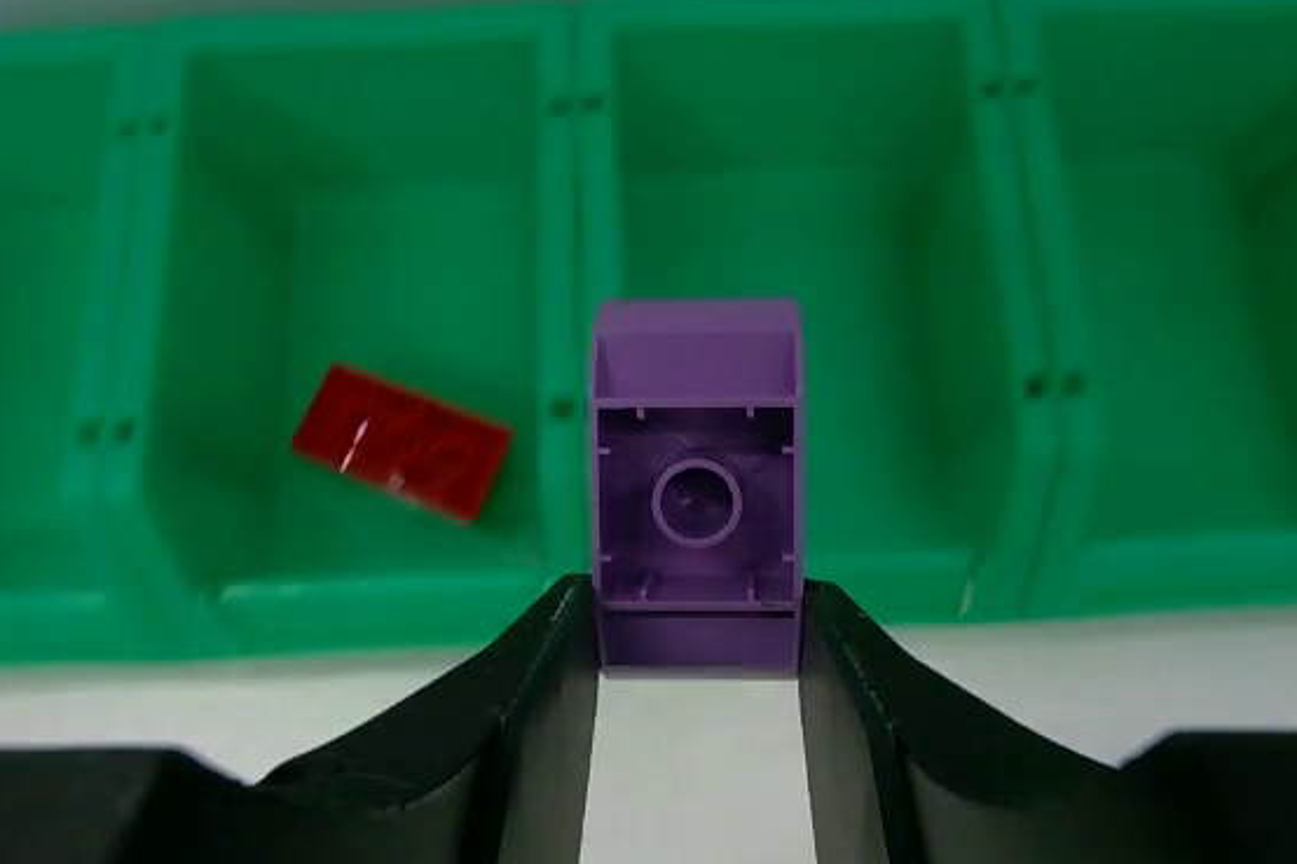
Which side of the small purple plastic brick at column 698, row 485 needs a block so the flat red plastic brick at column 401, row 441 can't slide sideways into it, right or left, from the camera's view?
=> Left.
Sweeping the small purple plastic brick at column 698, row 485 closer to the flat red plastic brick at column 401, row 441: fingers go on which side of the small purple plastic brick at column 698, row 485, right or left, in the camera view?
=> Right.
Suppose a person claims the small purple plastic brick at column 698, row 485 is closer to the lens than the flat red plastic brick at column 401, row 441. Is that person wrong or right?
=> Right.
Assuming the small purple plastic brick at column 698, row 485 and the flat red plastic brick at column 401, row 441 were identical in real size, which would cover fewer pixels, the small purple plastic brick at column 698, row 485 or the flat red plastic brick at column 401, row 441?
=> The flat red plastic brick.
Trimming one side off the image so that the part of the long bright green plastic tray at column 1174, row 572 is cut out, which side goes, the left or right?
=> Right.
